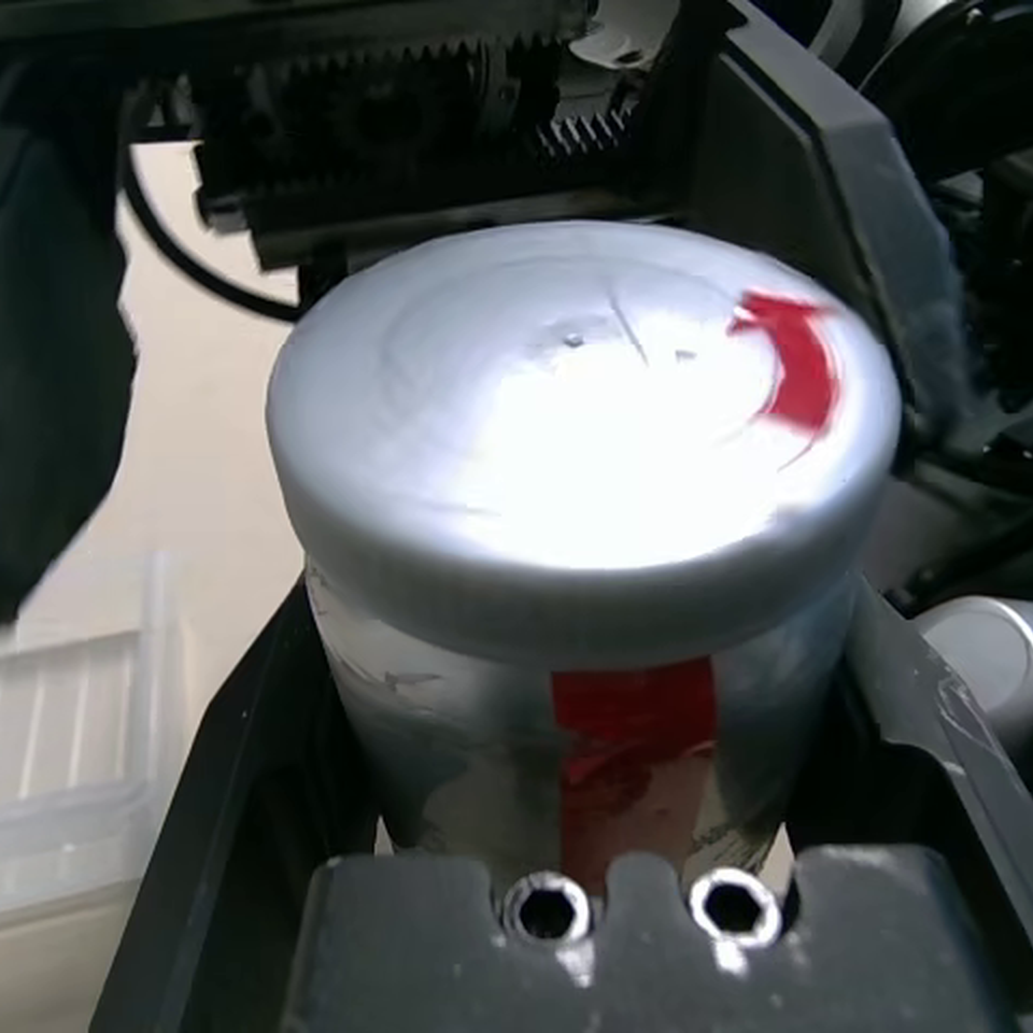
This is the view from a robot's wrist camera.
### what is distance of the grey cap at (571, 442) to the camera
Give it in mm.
76

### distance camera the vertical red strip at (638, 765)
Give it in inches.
3.2

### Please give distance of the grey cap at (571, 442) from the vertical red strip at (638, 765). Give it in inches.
1.2

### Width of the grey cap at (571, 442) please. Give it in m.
0.057

